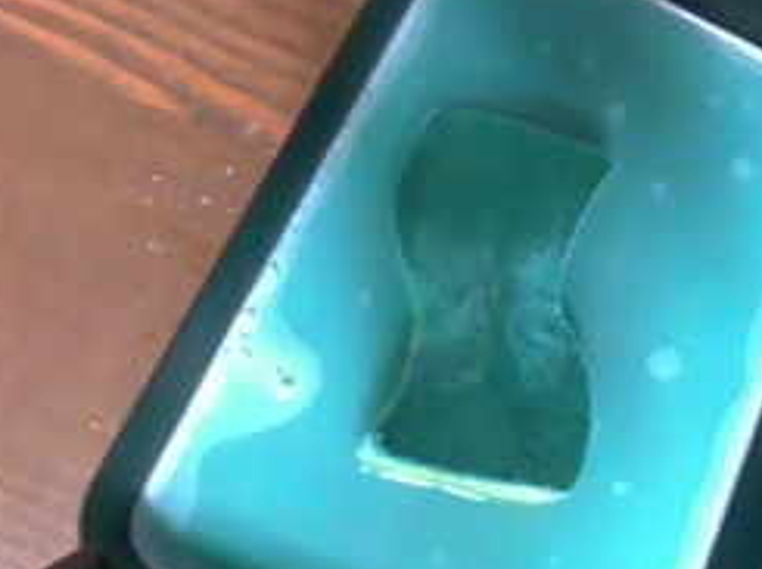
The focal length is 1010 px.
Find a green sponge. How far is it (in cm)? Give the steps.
Position in the image: (480, 436)
Opposite edges: (468, 491), (518, 122)
Span in pixels = sqrt((518 - 468)**2 + (491 - 122)**2) = 372 px
Physical span ~ 11.6 cm
Distance from the camera = focal length * physical span / span in pixels = 1010 * 11.6 / 372 = 31.5 cm
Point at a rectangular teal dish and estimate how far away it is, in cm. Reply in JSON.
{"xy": [446, 492], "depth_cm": 32.1}
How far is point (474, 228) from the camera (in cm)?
31.3
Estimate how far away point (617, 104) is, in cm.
36.6
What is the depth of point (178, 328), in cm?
31.4
